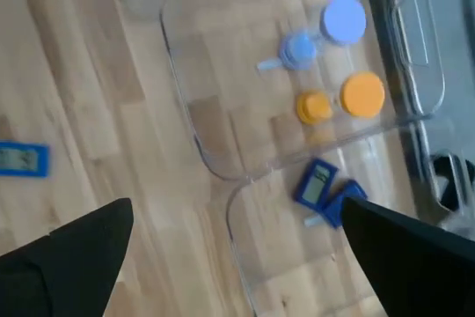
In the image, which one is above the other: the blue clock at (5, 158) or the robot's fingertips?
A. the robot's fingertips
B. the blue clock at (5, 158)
B
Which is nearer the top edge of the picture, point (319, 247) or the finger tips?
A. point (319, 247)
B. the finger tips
B
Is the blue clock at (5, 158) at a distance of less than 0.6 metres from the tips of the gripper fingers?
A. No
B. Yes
B
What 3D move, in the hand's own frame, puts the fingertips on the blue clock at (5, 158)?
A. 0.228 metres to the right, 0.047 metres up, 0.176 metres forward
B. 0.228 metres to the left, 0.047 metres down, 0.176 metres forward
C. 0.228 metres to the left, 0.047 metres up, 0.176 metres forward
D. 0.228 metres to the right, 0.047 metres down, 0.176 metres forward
B
